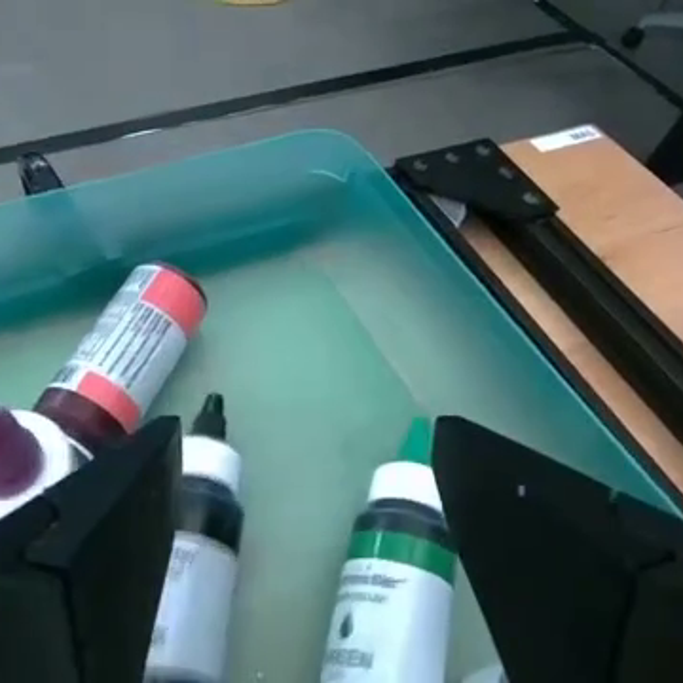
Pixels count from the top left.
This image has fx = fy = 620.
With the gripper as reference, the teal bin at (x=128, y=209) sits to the left.
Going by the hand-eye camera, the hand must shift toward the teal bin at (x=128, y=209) up.
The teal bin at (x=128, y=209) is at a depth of 24.0 cm.
